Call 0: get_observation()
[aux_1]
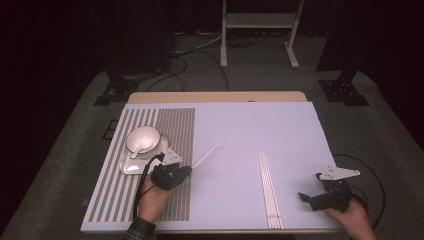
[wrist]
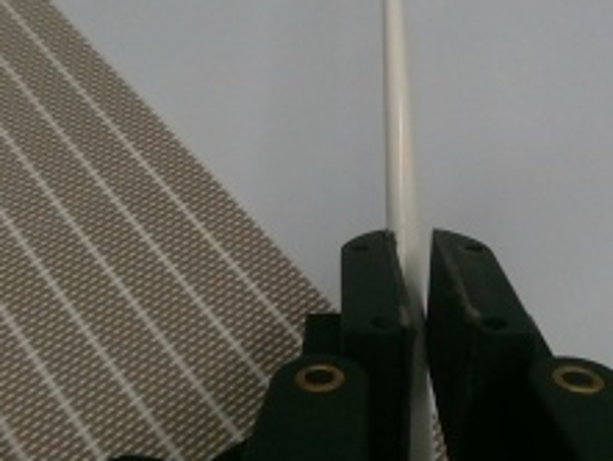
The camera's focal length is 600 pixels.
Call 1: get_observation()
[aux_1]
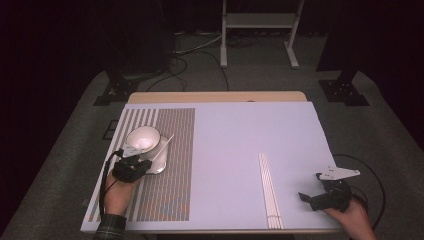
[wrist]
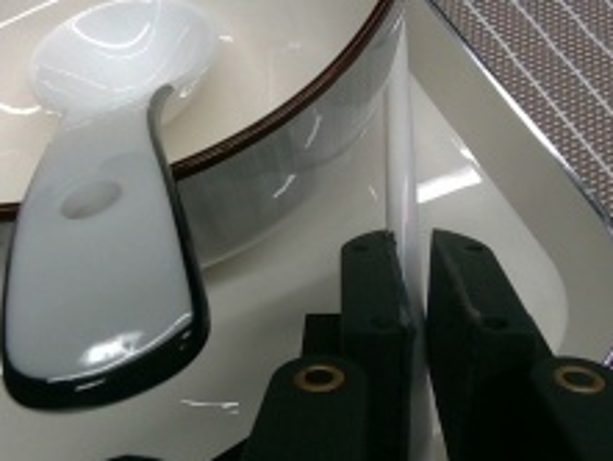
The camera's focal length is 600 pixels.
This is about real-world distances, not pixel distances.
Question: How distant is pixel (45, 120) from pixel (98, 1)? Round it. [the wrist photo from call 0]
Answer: Close to 6 cm.

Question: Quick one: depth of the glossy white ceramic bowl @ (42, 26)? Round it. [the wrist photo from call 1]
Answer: That's 15 cm.

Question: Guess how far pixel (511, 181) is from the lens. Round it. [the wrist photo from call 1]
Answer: About 14 cm.

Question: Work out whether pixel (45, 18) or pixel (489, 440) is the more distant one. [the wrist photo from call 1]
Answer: Pixel (45, 18), by depth.

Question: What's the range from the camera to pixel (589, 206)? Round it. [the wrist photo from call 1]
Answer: About 13 cm from the camera.

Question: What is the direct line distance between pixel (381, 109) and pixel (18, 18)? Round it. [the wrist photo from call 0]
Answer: Approximately 13 cm.

